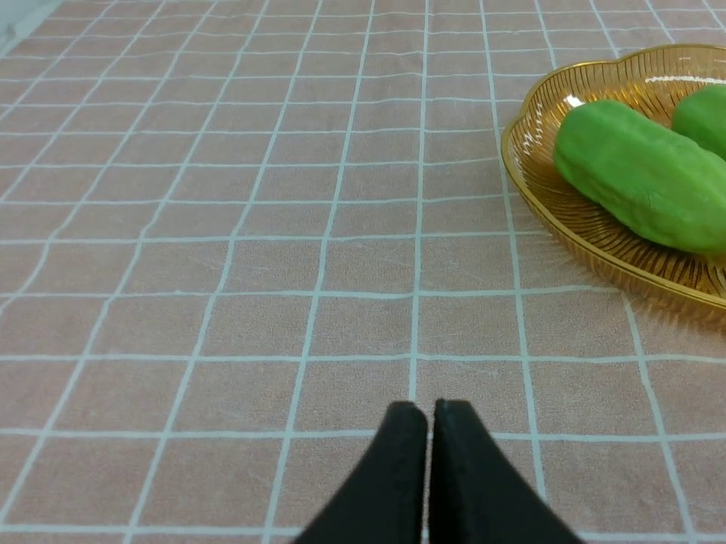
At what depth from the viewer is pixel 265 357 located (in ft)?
0.97

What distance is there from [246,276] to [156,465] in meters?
0.11

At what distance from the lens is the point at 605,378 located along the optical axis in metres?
0.27

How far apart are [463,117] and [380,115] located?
2.19 inches

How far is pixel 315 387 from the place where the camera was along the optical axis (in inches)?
11.04

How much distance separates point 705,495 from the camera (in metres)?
0.23

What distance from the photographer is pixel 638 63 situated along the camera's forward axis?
40.4 centimetres

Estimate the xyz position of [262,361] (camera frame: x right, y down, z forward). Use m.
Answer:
(-0.042, 0.038, 0.294)

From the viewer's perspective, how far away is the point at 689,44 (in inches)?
15.86

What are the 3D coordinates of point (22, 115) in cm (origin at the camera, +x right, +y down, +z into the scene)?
(-23.1, -10.7, 48.6)

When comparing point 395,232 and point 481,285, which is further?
point 395,232

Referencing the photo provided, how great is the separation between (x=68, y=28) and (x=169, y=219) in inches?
12.72

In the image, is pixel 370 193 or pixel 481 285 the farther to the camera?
pixel 370 193

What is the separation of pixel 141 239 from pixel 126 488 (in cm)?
15.0

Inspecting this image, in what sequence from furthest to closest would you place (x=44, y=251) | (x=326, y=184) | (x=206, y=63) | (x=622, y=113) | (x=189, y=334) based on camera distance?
1. (x=206, y=63)
2. (x=326, y=184)
3. (x=44, y=251)
4. (x=622, y=113)
5. (x=189, y=334)

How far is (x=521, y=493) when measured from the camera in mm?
83

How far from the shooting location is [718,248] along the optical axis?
289 millimetres

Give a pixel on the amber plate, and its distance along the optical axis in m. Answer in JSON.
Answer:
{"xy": [607, 256], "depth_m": 0.268}
